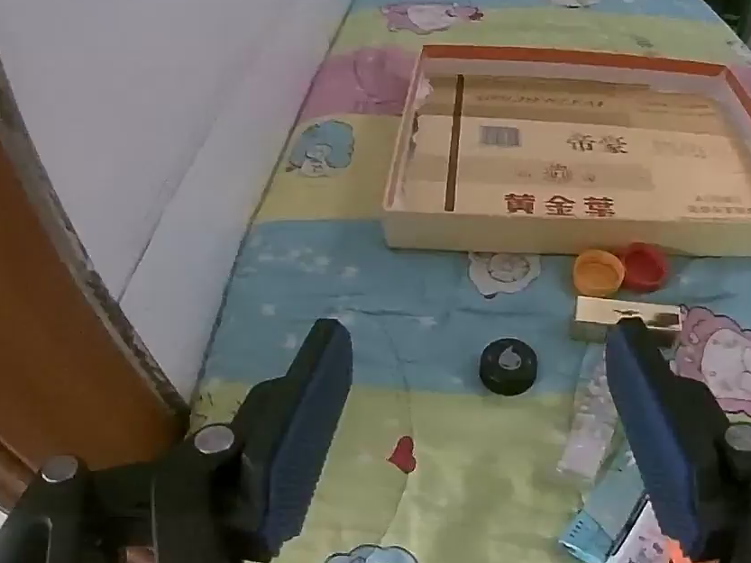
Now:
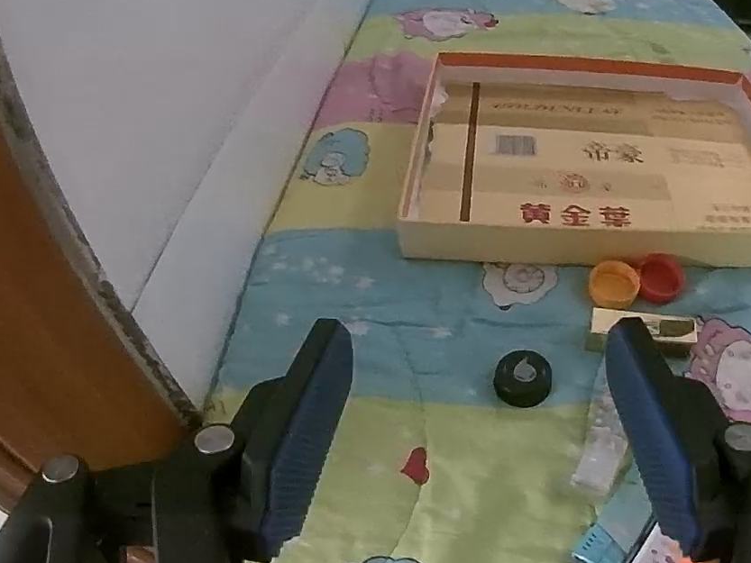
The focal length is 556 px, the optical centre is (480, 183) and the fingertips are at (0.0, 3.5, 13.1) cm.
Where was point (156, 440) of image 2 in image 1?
[145, 433]
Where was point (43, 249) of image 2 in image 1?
[33, 240]
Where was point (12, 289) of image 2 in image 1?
[4, 275]
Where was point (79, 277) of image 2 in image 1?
[68, 268]
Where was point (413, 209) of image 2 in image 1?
[398, 199]
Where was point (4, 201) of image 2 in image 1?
out of view
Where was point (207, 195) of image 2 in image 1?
[194, 186]
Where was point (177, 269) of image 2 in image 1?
[163, 259]
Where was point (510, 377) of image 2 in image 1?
[496, 366]
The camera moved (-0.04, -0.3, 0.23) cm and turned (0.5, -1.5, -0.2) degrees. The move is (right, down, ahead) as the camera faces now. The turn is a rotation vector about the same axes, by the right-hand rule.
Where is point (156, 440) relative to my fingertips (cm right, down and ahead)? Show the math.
Match in image 1: (145, 433)
Lens distortion: too large to triangulate
Depth ≈ 21.5 cm
Right of the camera ≈ -15.8 cm
Down from the camera ≈ 12.5 cm
From the fingertips = (right, down, depth) - fingertips = (-15.8, 12.5, 21.5) - (0.0, 3.5, 13.1) = (-15.8, 9.0, 8.4) cm
Between the fingers? no
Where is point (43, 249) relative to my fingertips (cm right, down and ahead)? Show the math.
Match in image 1: (33, 240)
Lens distortion: too large to triangulate
Depth ≈ 15.5 cm
Right of the camera ≈ -15.9 cm
Down from the camera ≈ 2.4 cm
From the fingertips = (right, down, depth) - fingertips = (-15.9, 2.4, 15.5) - (0.0, 3.5, 13.1) = (-15.9, -1.1, 2.4) cm
Between the fingers? no
